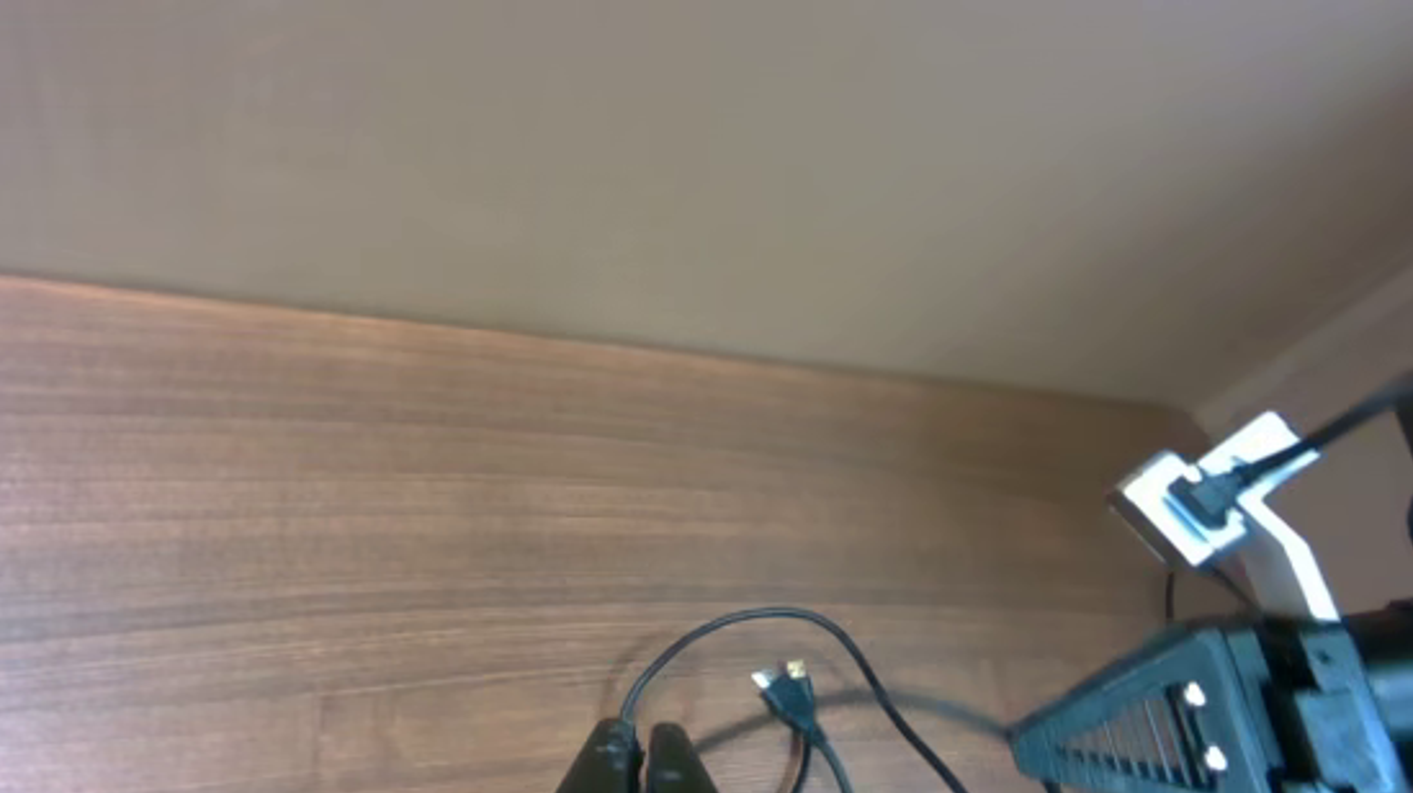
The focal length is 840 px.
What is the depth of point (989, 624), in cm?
66.0
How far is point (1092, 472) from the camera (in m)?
0.829
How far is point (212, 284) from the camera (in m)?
0.560
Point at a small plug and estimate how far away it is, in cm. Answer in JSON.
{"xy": [788, 686], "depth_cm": 55.8}
